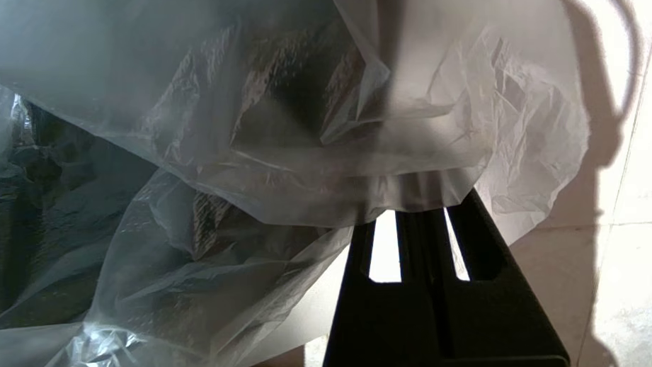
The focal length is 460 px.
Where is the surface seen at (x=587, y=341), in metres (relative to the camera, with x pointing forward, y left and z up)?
(0.529, -0.316, -0.191)

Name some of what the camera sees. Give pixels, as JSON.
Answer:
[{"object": "new bag", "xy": [263, 78]}]

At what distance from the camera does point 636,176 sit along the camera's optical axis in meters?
0.407

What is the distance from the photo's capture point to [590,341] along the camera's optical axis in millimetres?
529

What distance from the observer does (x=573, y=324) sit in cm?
51.6

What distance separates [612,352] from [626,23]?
0.410 m

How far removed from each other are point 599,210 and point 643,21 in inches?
7.31

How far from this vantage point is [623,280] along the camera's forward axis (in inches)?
18.76

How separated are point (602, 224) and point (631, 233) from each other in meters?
0.036

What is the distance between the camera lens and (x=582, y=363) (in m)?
0.550

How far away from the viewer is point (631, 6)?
32.7 centimetres

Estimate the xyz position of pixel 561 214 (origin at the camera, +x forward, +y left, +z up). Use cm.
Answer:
(43.7, -23.5, -3.1)

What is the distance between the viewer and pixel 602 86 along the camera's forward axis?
364 millimetres

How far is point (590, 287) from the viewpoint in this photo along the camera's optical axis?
48.4 centimetres
